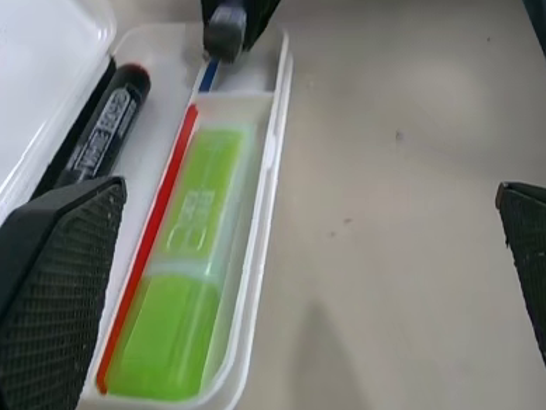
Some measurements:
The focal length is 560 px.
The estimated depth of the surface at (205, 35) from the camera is 24.4 cm.
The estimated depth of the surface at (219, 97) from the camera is 23.6 cm.
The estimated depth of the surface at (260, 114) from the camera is 23.5 cm.
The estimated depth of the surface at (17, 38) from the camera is 22.6 cm.
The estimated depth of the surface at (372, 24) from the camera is 28.1 cm.
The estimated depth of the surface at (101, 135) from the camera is 22.2 cm.
